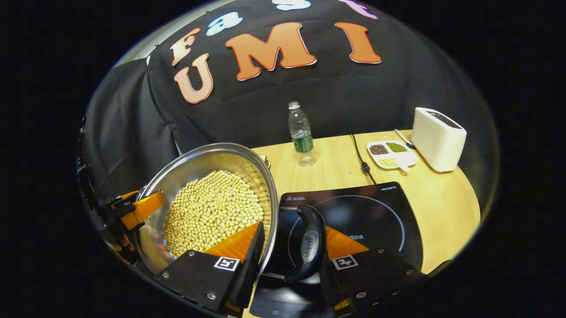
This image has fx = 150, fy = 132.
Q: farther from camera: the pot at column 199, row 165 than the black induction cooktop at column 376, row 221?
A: Yes
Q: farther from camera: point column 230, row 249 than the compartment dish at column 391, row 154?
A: No
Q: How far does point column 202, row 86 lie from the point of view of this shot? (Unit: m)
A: Roughly 0.541 m
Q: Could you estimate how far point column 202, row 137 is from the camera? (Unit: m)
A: Roughly 0.775 m
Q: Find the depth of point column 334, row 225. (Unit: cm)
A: Roughly 22.5 cm
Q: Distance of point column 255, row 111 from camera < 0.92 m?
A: Yes
